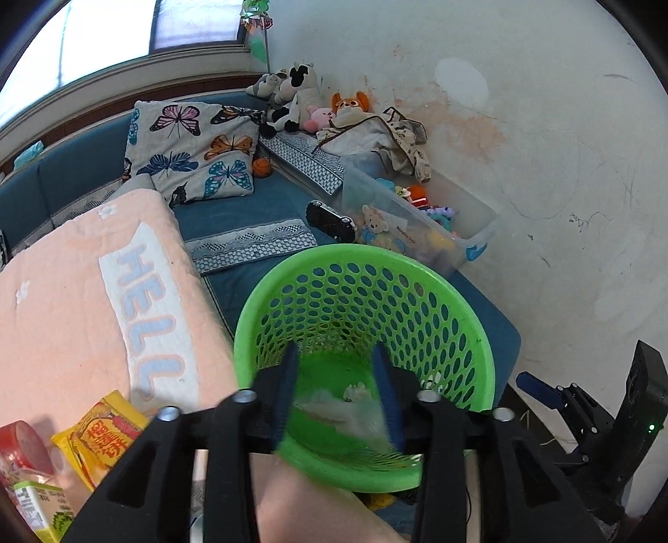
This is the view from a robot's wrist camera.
Do you think pixel <408, 351> or pixel <350, 173> is closer to the camera? Answer in a sentence.
It's pixel <408, 351>.
For this image, determine the depth of pixel <441, 447>. (Unit: centimetres) Tell me briefly.
Around 5.3 centimeters.
How far back from the lens is pixel <277, 225>, in centimetres? Tell me briefly.
Roughly 80.5 centimeters.
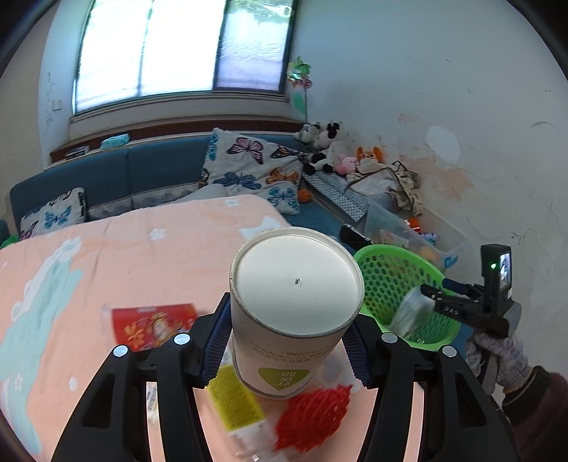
Do you think pixel <197, 243> or pixel <225, 323> is closer to the camera? Answer in a sentence.
It's pixel <225, 323>.
For this image, determine the depth of pixel <357, 115>. (Unit: centimetres) Tell me briefly.
Around 113.8 centimeters.
How far back from the lens is pixel <192, 226>, in centimetres? Tell me briefly.
Roughly 45.5 centimeters.
